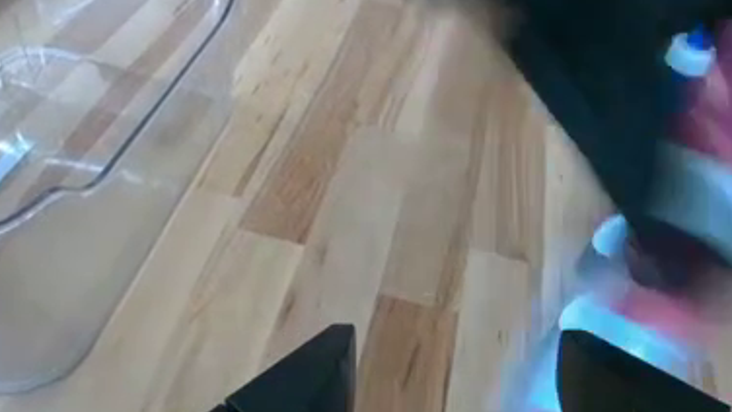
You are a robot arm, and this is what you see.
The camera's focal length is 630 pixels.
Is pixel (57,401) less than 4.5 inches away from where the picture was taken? no
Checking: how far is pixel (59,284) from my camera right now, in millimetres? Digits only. 305
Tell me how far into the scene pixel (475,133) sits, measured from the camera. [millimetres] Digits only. 442
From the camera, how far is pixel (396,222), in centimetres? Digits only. 36.8
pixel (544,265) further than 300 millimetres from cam yes
